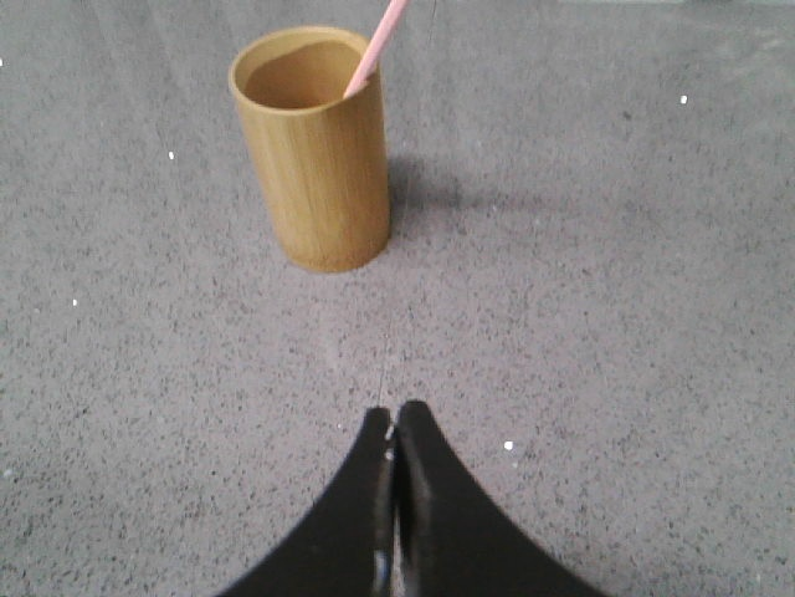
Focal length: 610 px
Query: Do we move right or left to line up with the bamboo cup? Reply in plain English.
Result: Looks like left.
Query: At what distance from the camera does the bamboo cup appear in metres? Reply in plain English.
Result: Roughly 0.312 metres from the viewpoint.
